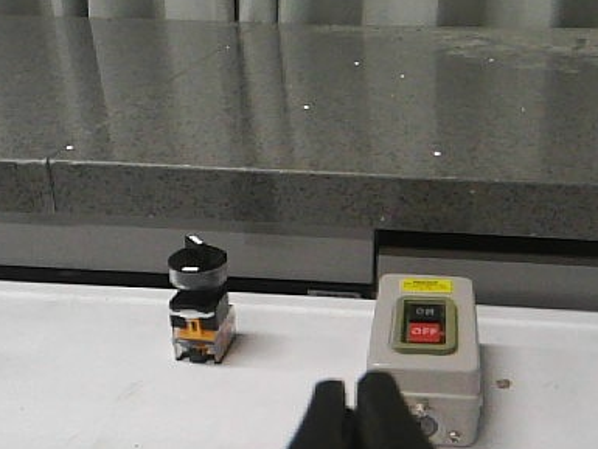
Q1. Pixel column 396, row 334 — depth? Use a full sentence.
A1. The distance between the lens and pixel column 396, row 334 is 40.2 centimeters.

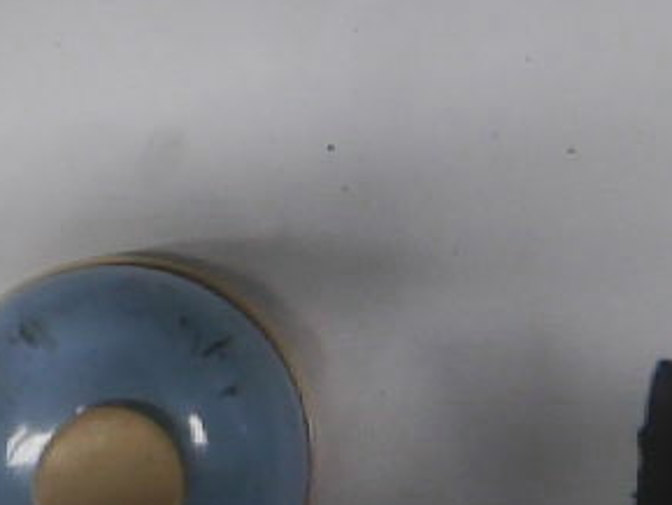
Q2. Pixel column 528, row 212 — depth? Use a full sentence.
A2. The distance between the lens and pixel column 528, row 212 is 21.0 centimeters.

